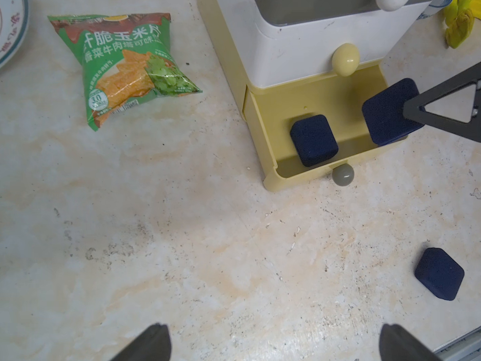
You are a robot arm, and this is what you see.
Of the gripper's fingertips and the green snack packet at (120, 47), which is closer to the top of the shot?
the green snack packet at (120, 47)
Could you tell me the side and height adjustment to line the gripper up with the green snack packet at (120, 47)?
15.8 cm left, then 11.6 cm up
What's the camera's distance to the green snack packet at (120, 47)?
24.5 cm
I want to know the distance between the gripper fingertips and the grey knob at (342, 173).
23.7 cm
